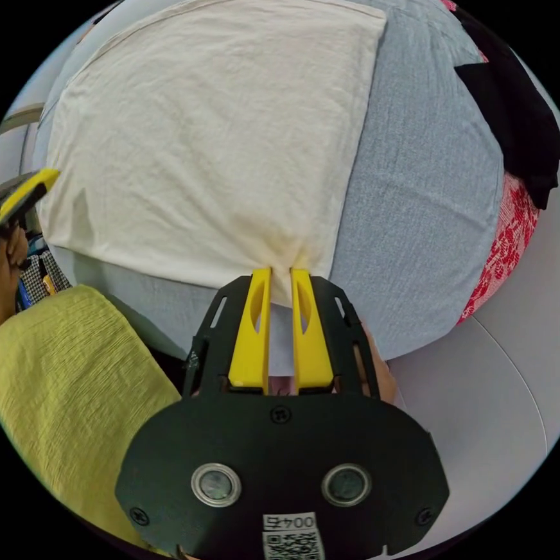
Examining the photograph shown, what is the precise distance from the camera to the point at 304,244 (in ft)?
0.68

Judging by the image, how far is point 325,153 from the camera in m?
0.16

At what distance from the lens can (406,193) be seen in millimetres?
170

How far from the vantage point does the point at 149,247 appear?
0.730 ft

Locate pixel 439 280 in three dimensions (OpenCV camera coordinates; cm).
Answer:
(25.2, 0.0, 21.7)

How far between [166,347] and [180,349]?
0.04 m

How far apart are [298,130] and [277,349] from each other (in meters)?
0.32

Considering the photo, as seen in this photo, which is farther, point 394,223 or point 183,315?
point 183,315

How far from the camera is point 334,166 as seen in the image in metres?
0.16

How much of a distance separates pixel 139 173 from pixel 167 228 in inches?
3.64

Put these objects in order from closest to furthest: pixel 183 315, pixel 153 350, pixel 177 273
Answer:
pixel 177 273
pixel 183 315
pixel 153 350

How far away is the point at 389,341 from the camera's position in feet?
0.92

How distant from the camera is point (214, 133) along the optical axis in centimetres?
15.4

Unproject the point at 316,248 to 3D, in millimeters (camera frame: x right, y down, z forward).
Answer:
(42, -37, 206)

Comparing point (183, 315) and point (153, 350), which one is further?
point (153, 350)

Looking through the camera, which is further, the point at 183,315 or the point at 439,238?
the point at 183,315

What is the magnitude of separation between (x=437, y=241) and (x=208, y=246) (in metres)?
0.32

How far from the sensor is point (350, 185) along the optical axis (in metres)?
0.17

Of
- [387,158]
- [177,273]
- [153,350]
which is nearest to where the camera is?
[387,158]

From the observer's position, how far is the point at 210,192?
0.613 ft

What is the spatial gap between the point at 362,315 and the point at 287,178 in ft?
0.71

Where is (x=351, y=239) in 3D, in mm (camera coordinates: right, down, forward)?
(86, -49, 204)

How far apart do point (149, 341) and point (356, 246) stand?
44.9 centimetres
